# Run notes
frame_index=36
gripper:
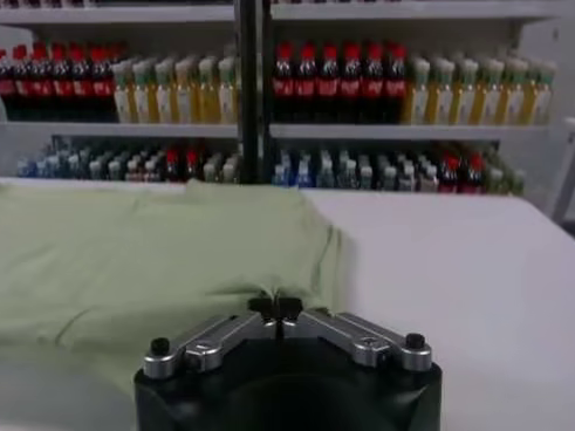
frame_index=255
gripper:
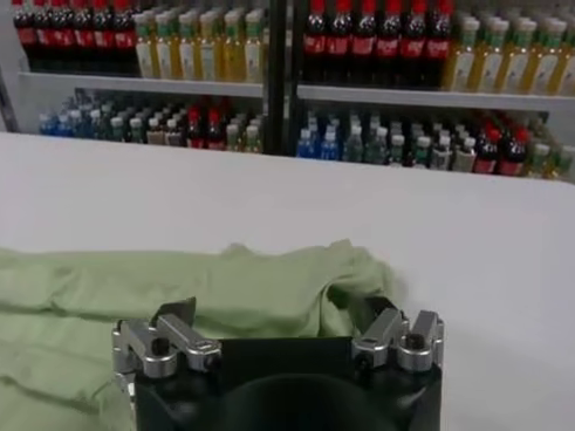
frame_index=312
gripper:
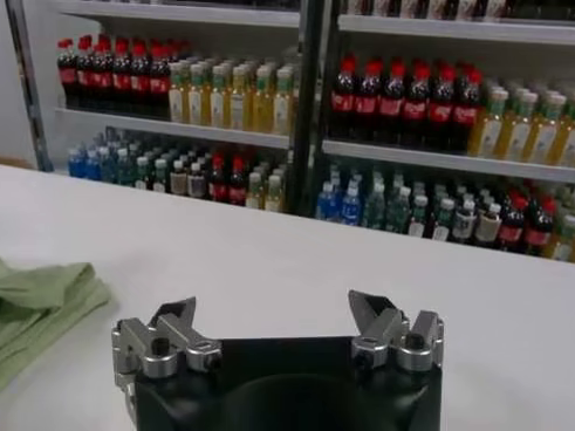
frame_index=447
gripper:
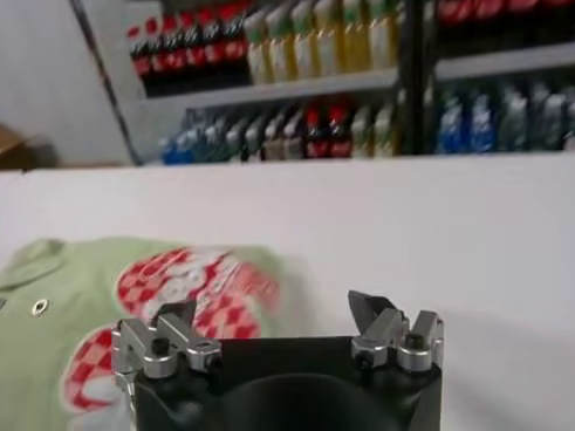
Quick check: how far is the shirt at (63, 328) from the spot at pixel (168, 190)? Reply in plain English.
Estimated: 23.9 cm.
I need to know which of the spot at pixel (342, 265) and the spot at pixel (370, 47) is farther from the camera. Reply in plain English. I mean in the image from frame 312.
Farther: the spot at pixel (370, 47)
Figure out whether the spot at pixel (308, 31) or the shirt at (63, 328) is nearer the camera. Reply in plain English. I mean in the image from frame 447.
The nearer one is the shirt at (63, 328).
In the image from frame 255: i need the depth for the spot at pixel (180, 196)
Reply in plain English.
Its depth is about 47.7 cm.
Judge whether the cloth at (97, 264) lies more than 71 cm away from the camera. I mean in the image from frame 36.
no
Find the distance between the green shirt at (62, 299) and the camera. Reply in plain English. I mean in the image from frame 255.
Looks like 31.8 cm.
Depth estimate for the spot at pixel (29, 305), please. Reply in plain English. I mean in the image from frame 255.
Its depth is about 31.4 cm.
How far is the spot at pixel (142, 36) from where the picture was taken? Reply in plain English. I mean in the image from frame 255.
It's 122.2 cm away.
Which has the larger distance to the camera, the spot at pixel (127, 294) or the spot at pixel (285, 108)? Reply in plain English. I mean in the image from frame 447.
My answer is the spot at pixel (285, 108).
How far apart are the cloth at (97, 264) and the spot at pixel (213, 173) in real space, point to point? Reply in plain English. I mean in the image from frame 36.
Somewhere around 98.5 cm.
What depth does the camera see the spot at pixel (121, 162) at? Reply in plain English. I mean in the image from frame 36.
I'd estimate 142.7 cm.
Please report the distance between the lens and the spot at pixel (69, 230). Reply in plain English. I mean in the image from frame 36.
Its depth is about 48.9 cm.
